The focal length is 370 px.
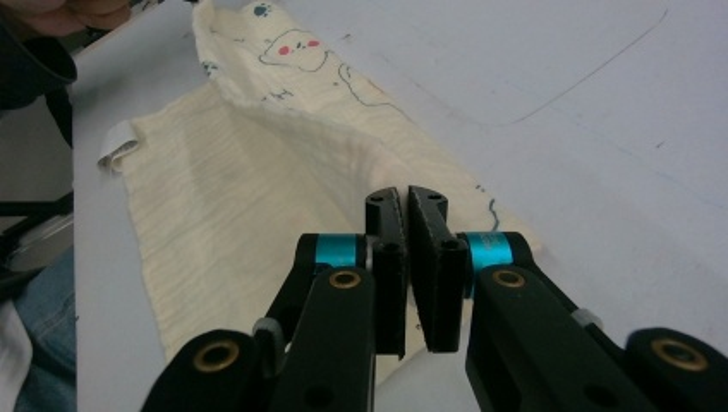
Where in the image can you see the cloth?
(284, 110)

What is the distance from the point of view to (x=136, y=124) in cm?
33.2

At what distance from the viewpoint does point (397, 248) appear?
82 millimetres

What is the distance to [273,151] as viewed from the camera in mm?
253

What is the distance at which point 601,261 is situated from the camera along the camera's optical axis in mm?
153

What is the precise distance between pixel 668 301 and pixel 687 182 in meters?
0.056

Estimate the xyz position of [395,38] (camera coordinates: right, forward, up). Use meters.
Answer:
(0.024, 0.280, 0.126)

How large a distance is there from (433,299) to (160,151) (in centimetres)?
28.8

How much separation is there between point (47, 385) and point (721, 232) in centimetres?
46.2

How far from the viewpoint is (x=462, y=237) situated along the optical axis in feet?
0.282

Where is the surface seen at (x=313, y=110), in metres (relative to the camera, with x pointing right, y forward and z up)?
(-0.035, 0.259, 0.066)

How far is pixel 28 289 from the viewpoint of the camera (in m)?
0.378

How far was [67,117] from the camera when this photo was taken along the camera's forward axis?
39.6 cm

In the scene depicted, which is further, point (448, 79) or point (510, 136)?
point (448, 79)

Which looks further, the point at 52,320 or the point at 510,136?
the point at 52,320

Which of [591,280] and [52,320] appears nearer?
[591,280]

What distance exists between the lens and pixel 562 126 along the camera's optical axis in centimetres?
19.4

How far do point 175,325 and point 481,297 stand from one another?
189mm
